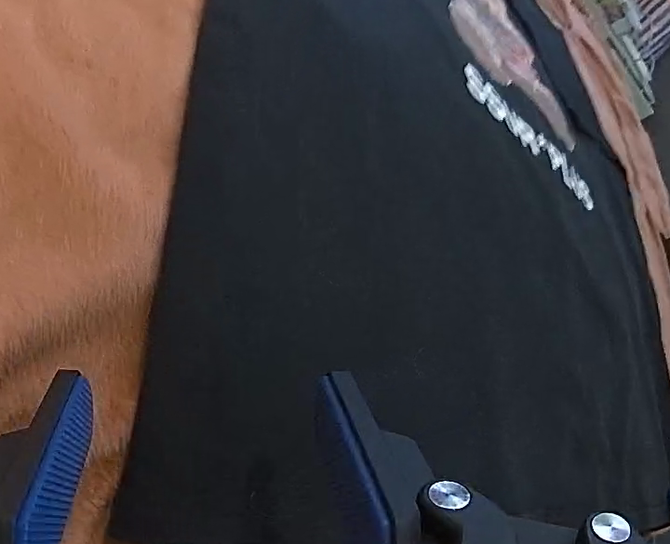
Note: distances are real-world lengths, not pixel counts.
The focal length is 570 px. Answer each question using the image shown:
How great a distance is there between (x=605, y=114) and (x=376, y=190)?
0.666 meters

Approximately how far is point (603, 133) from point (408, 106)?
0.465 metres

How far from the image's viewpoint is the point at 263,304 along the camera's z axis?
0.159 metres

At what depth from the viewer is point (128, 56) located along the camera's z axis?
16.2cm

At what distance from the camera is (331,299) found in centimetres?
17.8

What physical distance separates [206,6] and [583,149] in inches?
17.45

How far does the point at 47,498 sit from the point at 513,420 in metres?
0.204

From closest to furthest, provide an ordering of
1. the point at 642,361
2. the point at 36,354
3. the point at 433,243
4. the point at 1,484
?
the point at 1,484 → the point at 36,354 → the point at 433,243 → the point at 642,361

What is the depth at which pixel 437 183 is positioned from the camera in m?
0.254

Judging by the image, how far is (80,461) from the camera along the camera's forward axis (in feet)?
0.314

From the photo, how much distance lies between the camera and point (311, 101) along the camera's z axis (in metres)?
0.211

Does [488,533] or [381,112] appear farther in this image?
[381,112]

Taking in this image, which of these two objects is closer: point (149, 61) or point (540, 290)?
point (149, 61)

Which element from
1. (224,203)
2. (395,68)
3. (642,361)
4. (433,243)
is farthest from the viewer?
(642,361)

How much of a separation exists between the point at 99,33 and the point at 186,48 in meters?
0.034

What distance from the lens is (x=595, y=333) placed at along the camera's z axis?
34.7cm

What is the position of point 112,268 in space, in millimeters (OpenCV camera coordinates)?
(-55, -1, 134)

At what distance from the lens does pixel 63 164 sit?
0.133 meters

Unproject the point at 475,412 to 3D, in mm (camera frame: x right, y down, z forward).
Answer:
(57, 54, 215)

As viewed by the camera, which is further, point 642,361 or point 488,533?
point 642,361

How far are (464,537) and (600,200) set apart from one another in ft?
1.600

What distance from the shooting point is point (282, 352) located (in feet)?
0.516

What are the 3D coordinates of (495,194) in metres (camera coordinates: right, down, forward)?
(0.087, -0.039, 0.296)
